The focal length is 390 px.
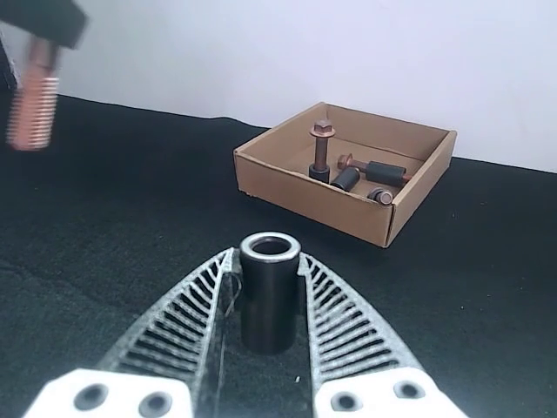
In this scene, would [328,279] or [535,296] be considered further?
[535,296]

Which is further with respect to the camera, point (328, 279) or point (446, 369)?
point (446, 369)

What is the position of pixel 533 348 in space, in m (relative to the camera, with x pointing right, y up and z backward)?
(0.142, -0.081, -0.228)

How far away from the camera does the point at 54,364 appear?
0.22 meters

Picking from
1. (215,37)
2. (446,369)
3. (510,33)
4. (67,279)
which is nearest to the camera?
(446,369)

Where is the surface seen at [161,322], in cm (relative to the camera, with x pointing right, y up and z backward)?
(-3.1, -2.8, -9.7)

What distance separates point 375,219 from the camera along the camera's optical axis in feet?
0.95

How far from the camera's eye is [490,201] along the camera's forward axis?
36.0 centimetres

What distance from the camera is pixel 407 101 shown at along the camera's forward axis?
1.382 ft

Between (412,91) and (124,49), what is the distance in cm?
38.4

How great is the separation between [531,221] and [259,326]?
30.0 centimetres

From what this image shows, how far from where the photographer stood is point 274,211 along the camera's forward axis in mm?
350

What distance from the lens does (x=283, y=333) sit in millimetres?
129

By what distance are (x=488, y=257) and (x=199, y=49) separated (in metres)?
0.40

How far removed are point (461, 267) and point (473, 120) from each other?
0.19 metres

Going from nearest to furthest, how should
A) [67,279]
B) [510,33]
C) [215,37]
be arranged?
1. [67,279]
2. [510,33]
3. [215,37]

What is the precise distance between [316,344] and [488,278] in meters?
0.23

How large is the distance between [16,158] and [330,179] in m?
0.36

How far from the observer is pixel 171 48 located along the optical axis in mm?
504

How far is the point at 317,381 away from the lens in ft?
0.27

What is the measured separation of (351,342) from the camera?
0.09m

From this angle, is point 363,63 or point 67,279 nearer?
point 67,279

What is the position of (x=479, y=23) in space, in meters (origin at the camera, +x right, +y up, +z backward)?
(0.178, 0.172, -0.365)
